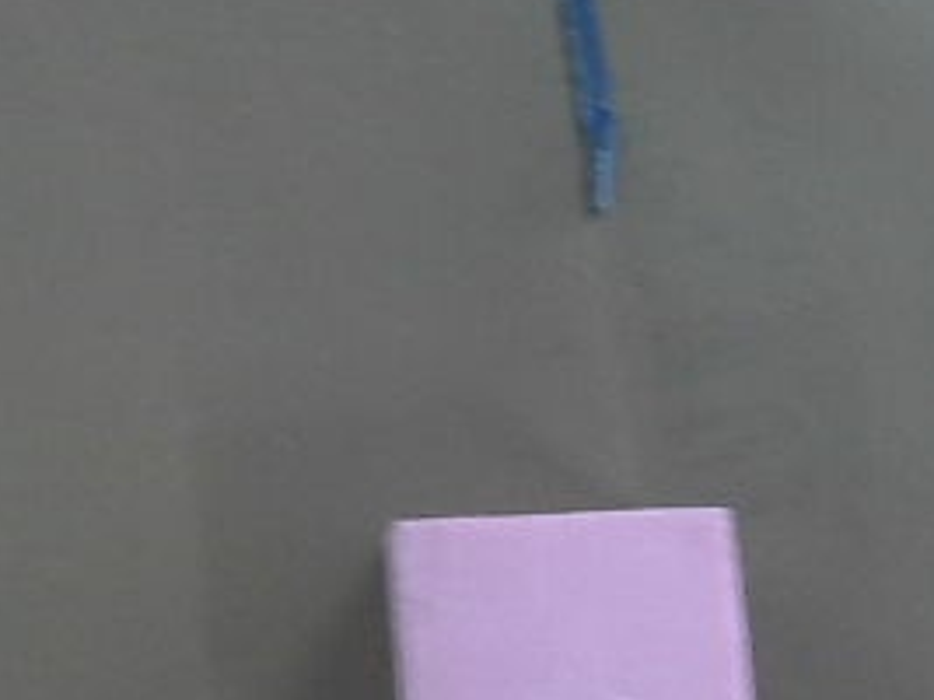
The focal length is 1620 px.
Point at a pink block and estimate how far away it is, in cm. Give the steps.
Position in the image: (568, 645)
Edge pixels: (401, 686), (750, 672)
Apparent span = √((750 − 401)² + (686 − 672)²) = 349 px
Actual span ≈ 6.7 cm
Distance = focal length × actual span ÷ apparent span = 1620 × 6.7 ÷ 349 = 31.1 cm
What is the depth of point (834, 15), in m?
0.40
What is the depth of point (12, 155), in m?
0.39
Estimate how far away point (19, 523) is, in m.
0.38
